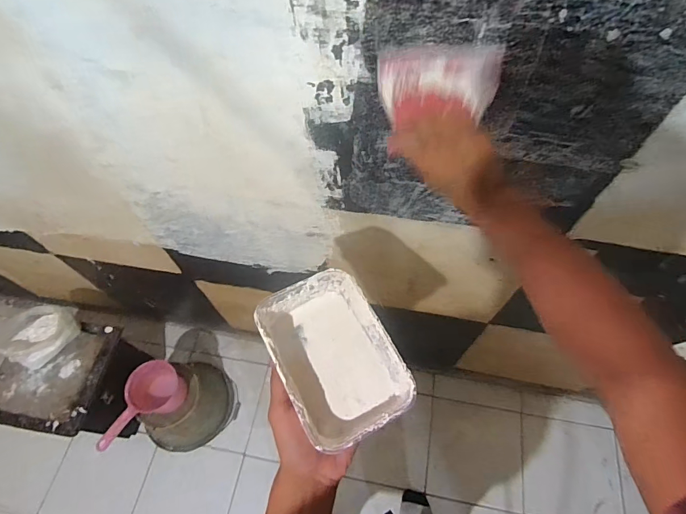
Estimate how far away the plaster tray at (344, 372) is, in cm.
43.4
